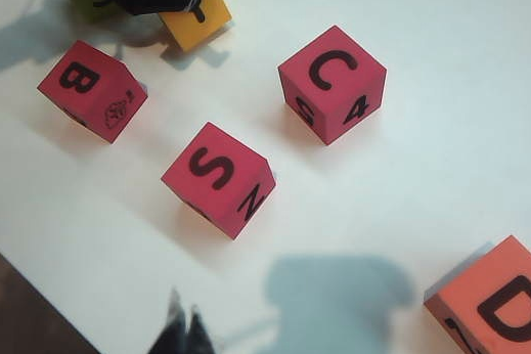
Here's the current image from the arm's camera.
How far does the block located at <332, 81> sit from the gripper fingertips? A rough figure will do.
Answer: Close to 24 cm.
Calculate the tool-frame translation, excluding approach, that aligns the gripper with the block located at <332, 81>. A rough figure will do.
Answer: Shift 7 cm right and 4 cm down.
